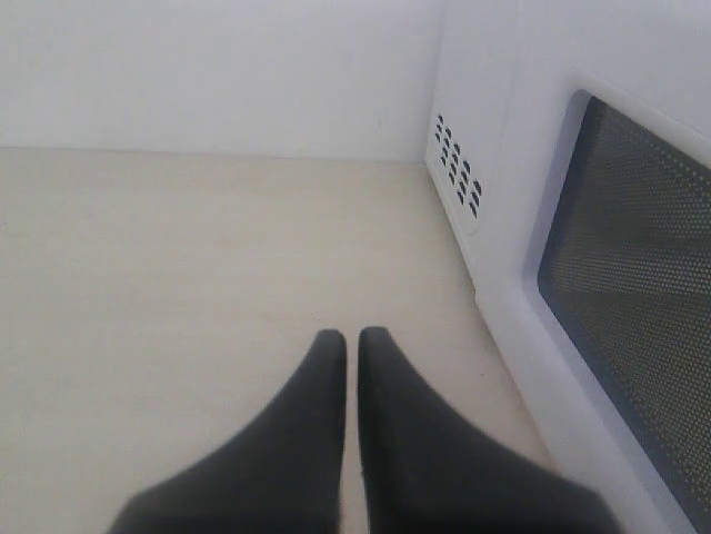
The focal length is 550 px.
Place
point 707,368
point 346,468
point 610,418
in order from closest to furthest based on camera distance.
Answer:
point 707,368 < point 610,418 < point 346,468

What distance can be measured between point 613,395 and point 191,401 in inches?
9.37

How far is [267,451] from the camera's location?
0.068 m

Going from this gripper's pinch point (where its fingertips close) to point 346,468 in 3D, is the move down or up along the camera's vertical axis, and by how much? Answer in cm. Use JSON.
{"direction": "down", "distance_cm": 9.6}

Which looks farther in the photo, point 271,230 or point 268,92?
point 268,92

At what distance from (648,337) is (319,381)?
208 millimetres

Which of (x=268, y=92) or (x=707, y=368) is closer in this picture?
(x=707, y=368)

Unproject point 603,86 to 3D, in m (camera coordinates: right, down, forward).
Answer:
(0.122, -0.076, 0.268)

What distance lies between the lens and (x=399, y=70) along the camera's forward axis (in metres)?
0.591

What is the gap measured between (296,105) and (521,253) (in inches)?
13.55

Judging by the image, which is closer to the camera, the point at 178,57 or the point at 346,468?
the point at 346,468

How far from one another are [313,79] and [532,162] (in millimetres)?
320

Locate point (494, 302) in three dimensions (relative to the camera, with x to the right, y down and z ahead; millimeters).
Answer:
(101, 43, 390)

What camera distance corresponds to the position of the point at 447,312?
43.1 cm

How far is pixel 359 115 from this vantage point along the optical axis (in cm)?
61.8

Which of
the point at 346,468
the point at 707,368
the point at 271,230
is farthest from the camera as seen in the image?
the point at 271,230

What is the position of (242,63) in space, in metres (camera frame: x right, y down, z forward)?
(-0.117, -0.189, 0.582)

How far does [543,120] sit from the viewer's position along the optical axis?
331 millimetres

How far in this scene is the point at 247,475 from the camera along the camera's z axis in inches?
2.41

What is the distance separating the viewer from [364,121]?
62.3 cm

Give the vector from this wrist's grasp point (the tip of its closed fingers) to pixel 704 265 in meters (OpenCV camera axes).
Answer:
(0.136, -0.023, 0.096)

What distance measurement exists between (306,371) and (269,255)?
390 millimetres

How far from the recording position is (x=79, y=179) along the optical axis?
0.568 m

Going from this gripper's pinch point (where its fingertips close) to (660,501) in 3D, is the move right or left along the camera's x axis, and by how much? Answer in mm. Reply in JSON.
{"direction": "right", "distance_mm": 126}

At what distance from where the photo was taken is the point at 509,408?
1.153 ft

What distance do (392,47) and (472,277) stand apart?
0.276 metres

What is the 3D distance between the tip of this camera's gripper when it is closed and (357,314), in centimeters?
30.2
